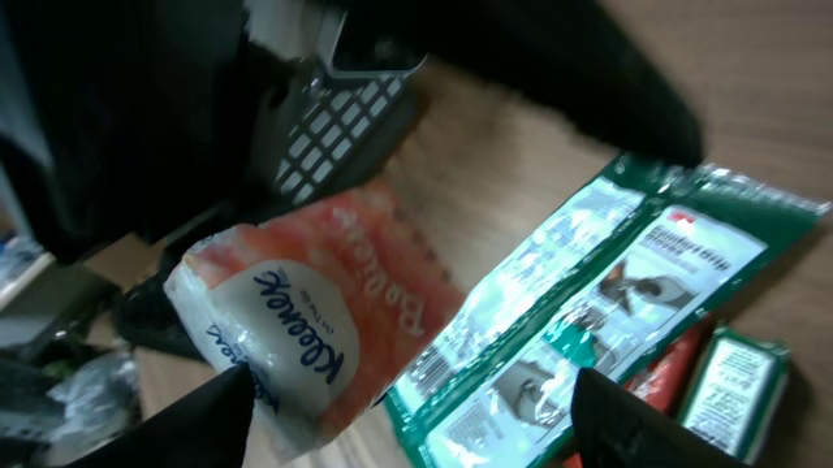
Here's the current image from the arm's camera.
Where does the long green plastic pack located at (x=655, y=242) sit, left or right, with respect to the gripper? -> My answer: right.
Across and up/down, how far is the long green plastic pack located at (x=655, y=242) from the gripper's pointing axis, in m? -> Move the gripper 0.16 metres to the right and 0.05 metres down.
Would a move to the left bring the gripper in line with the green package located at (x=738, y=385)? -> No.
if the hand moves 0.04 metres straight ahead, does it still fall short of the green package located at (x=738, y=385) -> Yes.
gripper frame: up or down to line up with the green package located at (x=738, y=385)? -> In the gripper frame, the vertical direction toward the green package located at (x=738, y=385) is down.
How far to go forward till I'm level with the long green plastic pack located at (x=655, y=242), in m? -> 0.18 metres along the approach axis.
